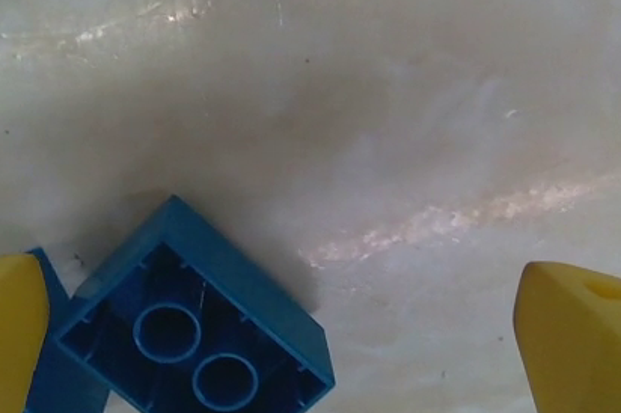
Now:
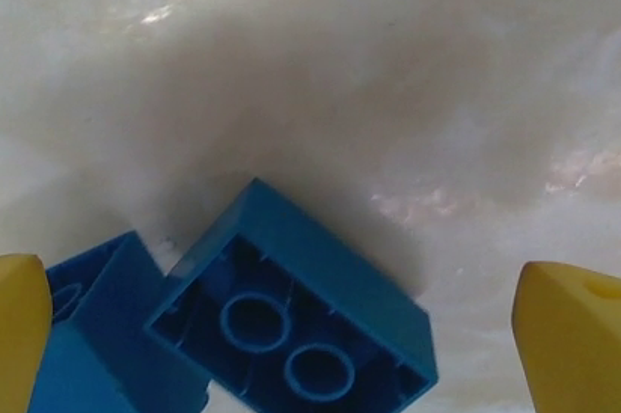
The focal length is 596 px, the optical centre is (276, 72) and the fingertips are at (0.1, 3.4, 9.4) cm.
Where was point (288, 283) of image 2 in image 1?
[200, 294]
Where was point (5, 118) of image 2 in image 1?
out of view
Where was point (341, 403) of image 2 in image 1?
[243, 412]
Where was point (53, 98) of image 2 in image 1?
out of view
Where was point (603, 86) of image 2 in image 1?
[478, 126]
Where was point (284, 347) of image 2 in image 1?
[193, 357]
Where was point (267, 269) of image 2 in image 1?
[186, 277]
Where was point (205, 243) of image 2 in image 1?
[119, 257]
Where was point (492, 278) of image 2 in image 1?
[379, 298]
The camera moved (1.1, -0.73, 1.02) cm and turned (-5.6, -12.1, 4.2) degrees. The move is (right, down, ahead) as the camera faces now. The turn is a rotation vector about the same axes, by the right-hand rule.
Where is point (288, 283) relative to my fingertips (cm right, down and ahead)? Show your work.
Match in image 1: (200, 294)
Lens distortion: small
Without the rotation = (200, 294) rotated by (5.6, 12.1, -4.2) degrees = (341, 230)
Parallax in x = 341 - 288 = 53 px
Pixels from centre = 341 - 276 = 65 px
Depth = (focal length * move right - pixels from centre * move ahead) / parallax = (596 * 1.1 - 65 * 1.02) / 53 = (655.6 - 66.3) / 53 = 589.3 / 53 = 11.1 cm
Right of the camera = (x - centre x) * depth / focal length = (288 - 276) * 11.1 / 596 = 0.2 cm
Down from the camera = (y - centre y) * depth / focal length = (283 - 72) * 11.1 / 596 = 3.9 cm
From the fingertips = (right, down, depth) - fingertips = (0.2, 3.9, 11.1) - (0.1, 3.4, 9.4) = (0.1, 0.5, 1.7) cm
Between the fingers? maybe
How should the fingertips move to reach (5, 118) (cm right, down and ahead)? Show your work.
Match in image 1: out of view, so can't triangulate
Estimated depth: about 13.2 cm
Right of the camera = (x - centre x) * depth / focal length = (5 - 276) * 13.2 / 596 = -6.0 cm
Down from the camera = (y - centre y) * depth / focal length = (118 - 72) * 13.2 / 596 = 1.0 cm
From the fingertips = (right, down, depth) - fingertips = (-6.0, 1.0, 13.2) - (0.1, 3.4, 9.4) = (-6.1, -2.4, 3.8) cm
Between the fingers? no
